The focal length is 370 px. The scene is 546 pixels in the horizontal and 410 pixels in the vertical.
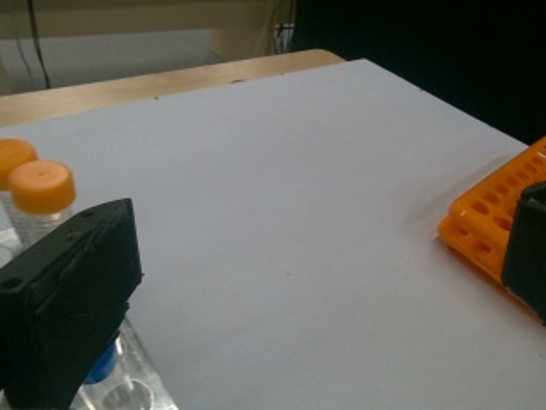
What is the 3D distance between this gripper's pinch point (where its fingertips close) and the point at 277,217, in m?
0.215

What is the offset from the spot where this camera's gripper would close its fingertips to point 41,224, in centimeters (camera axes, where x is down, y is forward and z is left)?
(0.6, 3.3, 10.1)

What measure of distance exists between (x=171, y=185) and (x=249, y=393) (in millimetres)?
193

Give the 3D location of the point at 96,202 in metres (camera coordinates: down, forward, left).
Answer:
(-0.002, 0.307, 0.145)

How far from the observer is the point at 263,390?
0.708 ft

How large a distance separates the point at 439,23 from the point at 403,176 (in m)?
0.974

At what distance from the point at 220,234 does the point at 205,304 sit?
0.217 feet

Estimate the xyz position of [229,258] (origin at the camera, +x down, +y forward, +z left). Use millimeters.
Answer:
(41, 284, 33)

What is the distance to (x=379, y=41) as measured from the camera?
1.343 metres

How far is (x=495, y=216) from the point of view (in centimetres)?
29.5

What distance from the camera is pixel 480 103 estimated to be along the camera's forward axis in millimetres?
1073

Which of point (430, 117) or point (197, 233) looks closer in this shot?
point (197, 233)

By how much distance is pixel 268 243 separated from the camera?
0.302 metres

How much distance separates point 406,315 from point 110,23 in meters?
1.583

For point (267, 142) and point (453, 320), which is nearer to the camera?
point (453, 320)

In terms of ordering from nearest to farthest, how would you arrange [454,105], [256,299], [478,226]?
[256,299]
[478,226]
[454,105]

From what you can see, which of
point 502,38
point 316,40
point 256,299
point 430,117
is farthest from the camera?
point 316,40

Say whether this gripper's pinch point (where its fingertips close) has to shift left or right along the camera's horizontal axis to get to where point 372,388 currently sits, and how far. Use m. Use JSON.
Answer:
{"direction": "right", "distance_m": 0.049}

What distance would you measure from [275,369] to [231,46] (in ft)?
7.004

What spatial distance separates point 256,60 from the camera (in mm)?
634

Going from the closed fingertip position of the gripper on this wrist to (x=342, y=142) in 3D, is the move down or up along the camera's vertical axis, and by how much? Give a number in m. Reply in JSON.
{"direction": "up", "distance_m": 0.075}

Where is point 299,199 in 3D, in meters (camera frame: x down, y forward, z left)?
(-0.006, 0.349, -0.025)

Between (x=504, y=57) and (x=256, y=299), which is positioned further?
(x=504, y=57)

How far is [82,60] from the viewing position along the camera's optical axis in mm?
1913

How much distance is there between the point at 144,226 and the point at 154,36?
2355 mm

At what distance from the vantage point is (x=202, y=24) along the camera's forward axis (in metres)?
1.665

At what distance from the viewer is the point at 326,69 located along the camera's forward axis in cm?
59.6
